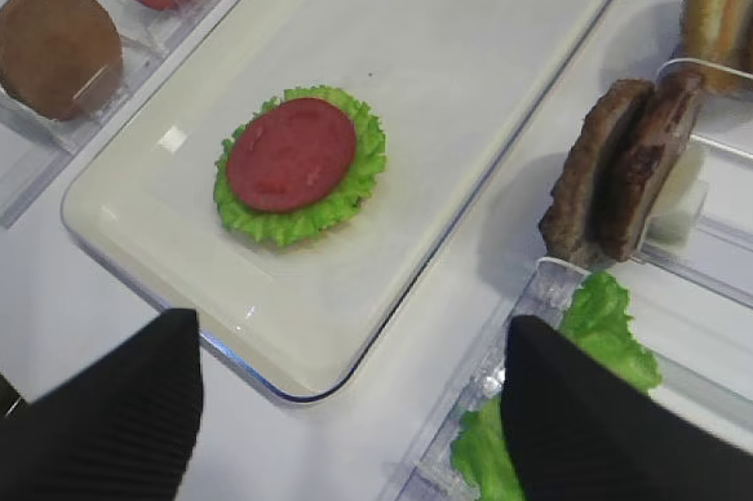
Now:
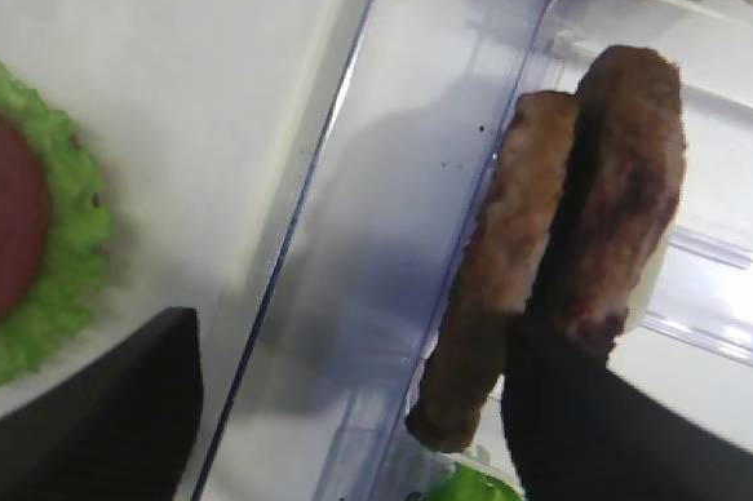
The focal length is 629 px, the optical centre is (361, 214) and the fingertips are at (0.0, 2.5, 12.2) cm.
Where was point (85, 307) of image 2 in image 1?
[358, 207]
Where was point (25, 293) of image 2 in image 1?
[325, 196]
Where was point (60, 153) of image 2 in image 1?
[368, 132]
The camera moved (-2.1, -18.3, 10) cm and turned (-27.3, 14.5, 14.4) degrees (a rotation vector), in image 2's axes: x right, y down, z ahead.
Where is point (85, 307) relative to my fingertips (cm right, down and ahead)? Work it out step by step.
Match in image 1: (358, 207)
Lens distortion: small
With the camera's turn undone = (358, 207) rotated by (27.3, -14.5, -14.4) degrees = (137, -100)
Disparity in y = -100 - 307 = -407 px
Pixels from centre = -100 - 214 = -314 px
Depth = (focal length * move down - pixels from centre * move ahead) / disparity = (629 * (-18.3) - (-314) * 10) / (-407) = (-11510.7 - (-3140)) / (-407) = -8370.7 / (-407) = 20.6 cm
Right of the camera = (x - centre x) * depth / focal length = (85 - 361) * 20.6 / 629 = -9.0 cm
Down from the camera = (y - centre y) * depth / focal length = (307 - 214) * 20.6 / 629 = 3.0 cm
From the fingertips = (right, down, depth) - fingertips = (-9.0, 3.0, 20.6) - (0.0, 2.5, 12.2) = (-9.0, 0.5, 8.4) cm
Between the fingers? no
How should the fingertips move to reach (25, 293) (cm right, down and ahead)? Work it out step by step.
Match in image 1: (325, 196)
Lens distortion: small
With the camera's turn undone = (325, 196) rotated by (27.3, -14.5, -14.4) degrees = (93, -107)
Disparity in y = -107 - 293 = -400 px
Pixels from centre = -107 - 214 = -321 px
Depth = (focal length * move down - pixels from centre * move ahead) / disparity = (629 * (-18.3) - (-321) * 10) / (-400) = (-11510.7 - (-3210)) / (-400) = -8300.7 / (-400) = 20.8 cm
Right of the camera ≈ -11.0 cm
Down from the camera ≈ 2.6 cm
From the fingertips = (right, down, depth) - fingertips = (-11.0, 2.6, 20.8) - (0.0, 2.5, 12.2) = (-11.0, 0.1, 8.6) cm
Between the fingers? no
